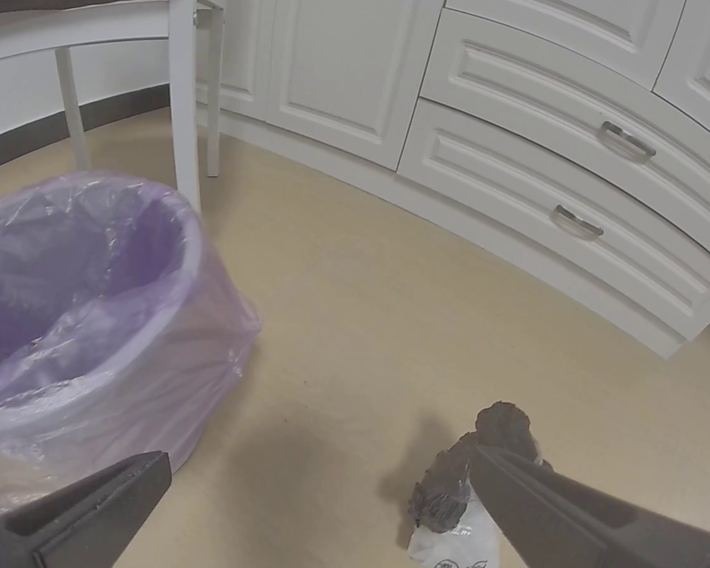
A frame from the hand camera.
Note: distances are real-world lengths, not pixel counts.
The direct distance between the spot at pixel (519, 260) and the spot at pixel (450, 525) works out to 61.5 cm.
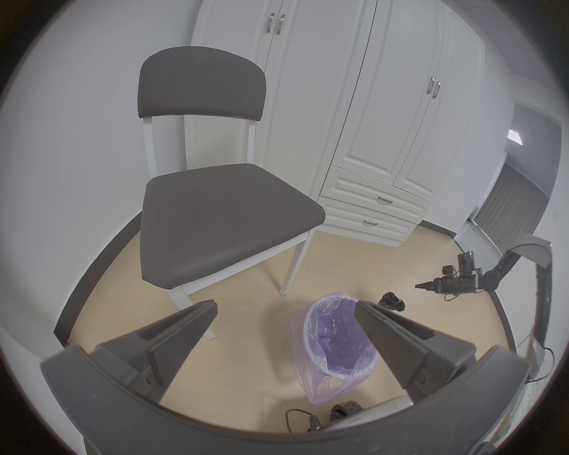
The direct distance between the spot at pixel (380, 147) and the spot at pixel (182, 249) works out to 89.6 cm.
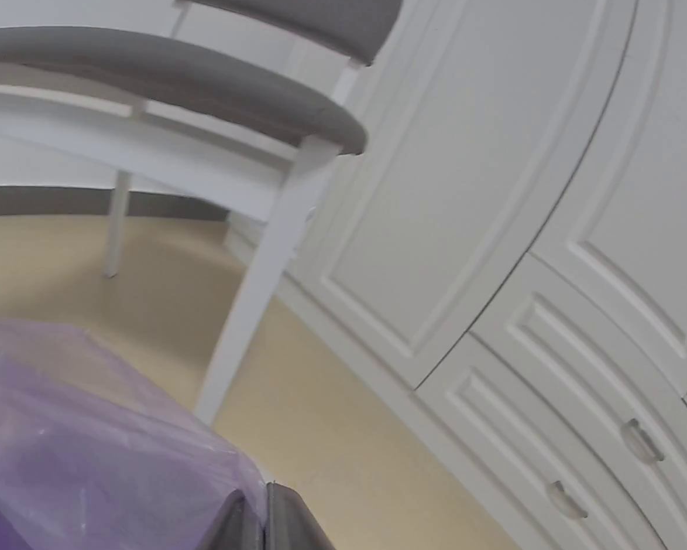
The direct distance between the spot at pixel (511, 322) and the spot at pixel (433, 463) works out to 34.3 cm.
